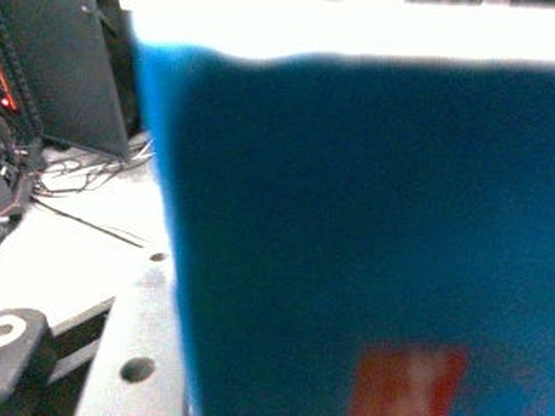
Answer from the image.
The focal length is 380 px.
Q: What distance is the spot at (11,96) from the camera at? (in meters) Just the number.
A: 1.53
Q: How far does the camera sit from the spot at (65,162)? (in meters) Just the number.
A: 1.75
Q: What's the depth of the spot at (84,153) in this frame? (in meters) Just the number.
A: 1.82
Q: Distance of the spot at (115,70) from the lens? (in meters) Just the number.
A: 1.45
